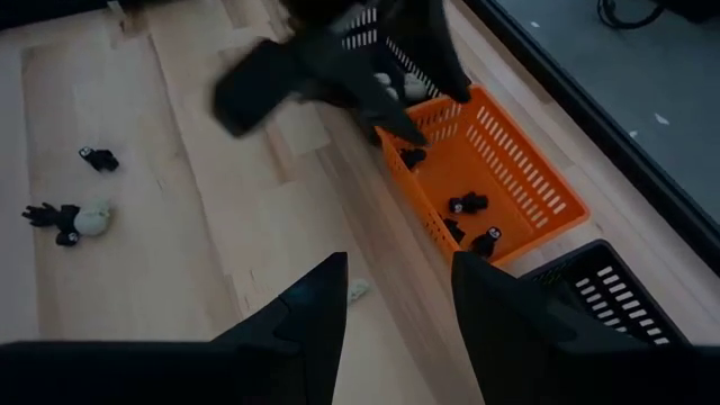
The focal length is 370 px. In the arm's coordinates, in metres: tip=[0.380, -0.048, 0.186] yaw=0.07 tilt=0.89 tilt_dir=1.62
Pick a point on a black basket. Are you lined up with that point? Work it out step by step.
Black basket: pixel (588, 277)
Going straight down, the gripper lands at: (369, 358)
Error right in the picture ≈ 0.173 m
Error up in the picture ≈ 0.057 m
Picture right, in the arm's axes = (cos(yaw), sin(yaw)) = (cos(0.07), sin(0.07)) = (0.998, 0.070)
Picture up, in the arm's axes = (-sin(yaw), cos(yaw)) = (-0.070, 0.998)
Move = error right × picture right + error up × picture up = 0.173 × (0.998, 0.070) + 0.057 × (-0.070, 0.998) = (0.169, 0.069) m
Goal = tip + move = (0.380, -0.048) + (0.169, 0.069) = (0.549, 0.021) m
Distance to move = √(0.169² + 0.069²) = 0.183 m
Lined up (within 0.02 m)? 0.183 ≥ 0.02, so no
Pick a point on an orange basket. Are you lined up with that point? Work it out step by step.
Orange basket: pixel (486, 161)
Going straight down, the gripper lands at: (369, 358)
Error right in the picture ≈ 0.116 m
Error up in the picture ≈ 0.179 m
Picture right, in the arm's axes = (cos(yaw), sin(yaw)) = (cos(0.07), sin(0.07)) = (0.998, 0.070)
Picture up, in the arm's axes = (-sin(yaw), cos(yaw)) = (-0.070, 0.998)
Move = error right × picture right + error up × picture up = 0.116 × (0.998, 0.070) + 0.179 × (-0.070, 0.998) = (0.103, 0.187) m
Goal = tip + move = (0.380, -0.048) + (0.103, 0.187) = (0.483, 0.139) m
Distance to move = √(0.103² + 0.187²) = 0.213 m
Lined up (within 0.02 m)? 0.213 ≥ 0.02, so no
